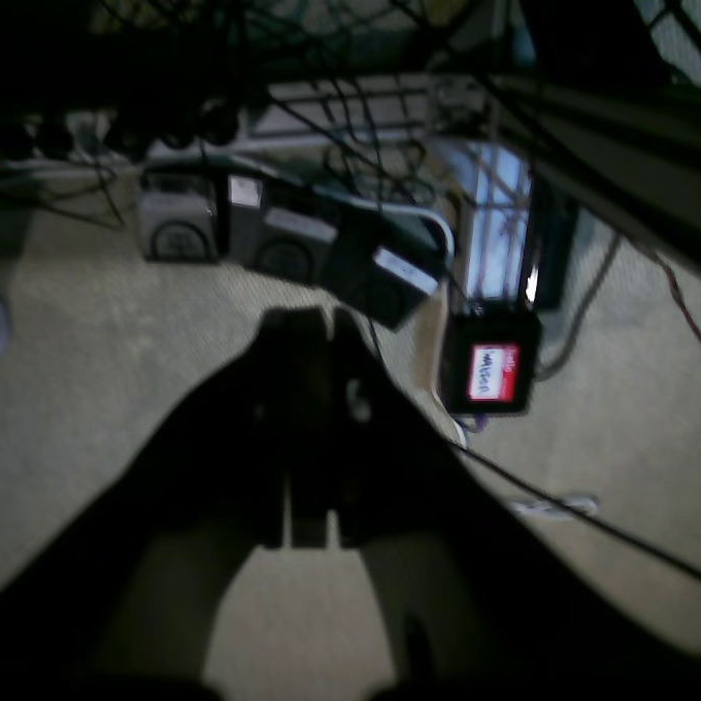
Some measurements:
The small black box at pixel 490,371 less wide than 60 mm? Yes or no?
no
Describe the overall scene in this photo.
A dim view shows a beige surface with dark box-like objects, loose cables and a wire mesh crowded along the upper part. The dark, out-of-focus fingers of a gripper reach in from the bottom.
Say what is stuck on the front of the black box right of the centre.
It is a red and white name-tag style sticker with handwriting on it.
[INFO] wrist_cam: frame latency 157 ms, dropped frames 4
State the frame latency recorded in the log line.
157 ms
